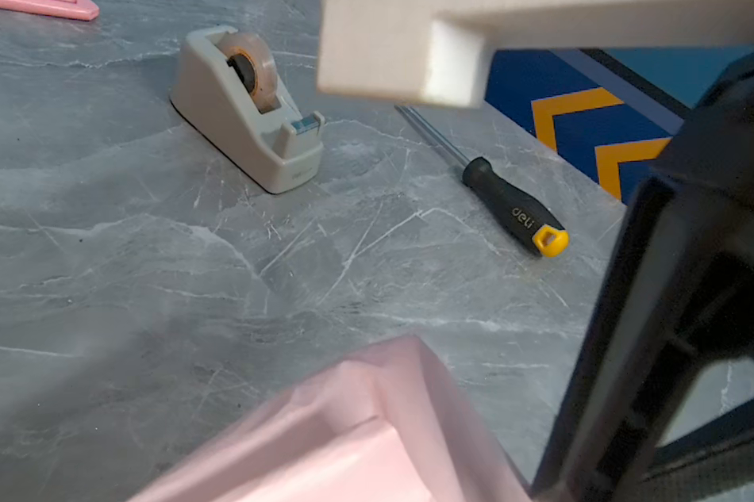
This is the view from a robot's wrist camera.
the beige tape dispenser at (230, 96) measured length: 12.1 cm.
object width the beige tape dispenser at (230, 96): 6.1 cm.
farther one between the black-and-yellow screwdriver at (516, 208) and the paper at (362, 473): The black-and-yellow screwdriver.
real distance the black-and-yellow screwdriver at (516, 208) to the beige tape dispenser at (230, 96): 23.1 cm.
